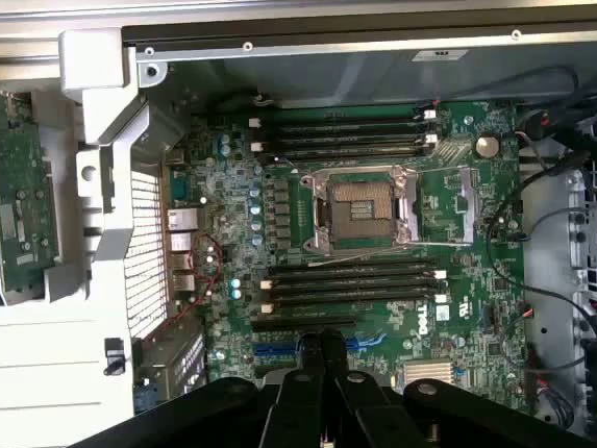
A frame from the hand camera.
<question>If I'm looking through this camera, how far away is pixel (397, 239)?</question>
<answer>35.7 cm</answer>
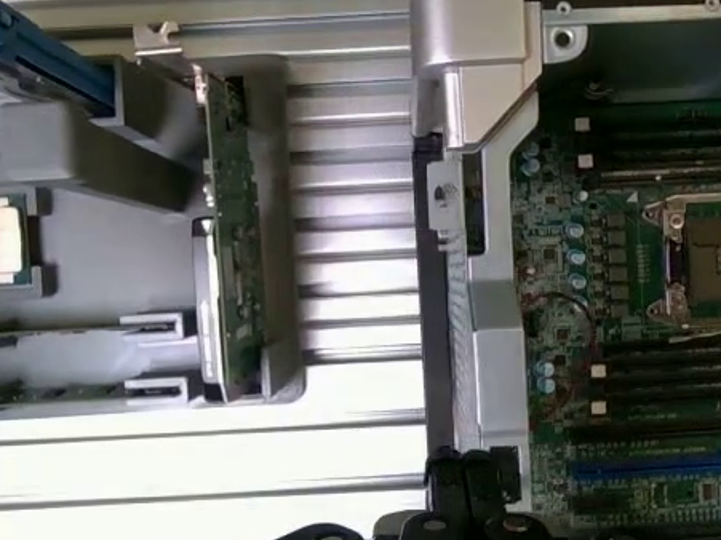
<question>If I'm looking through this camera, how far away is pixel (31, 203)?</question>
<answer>37.4 cm</answer>
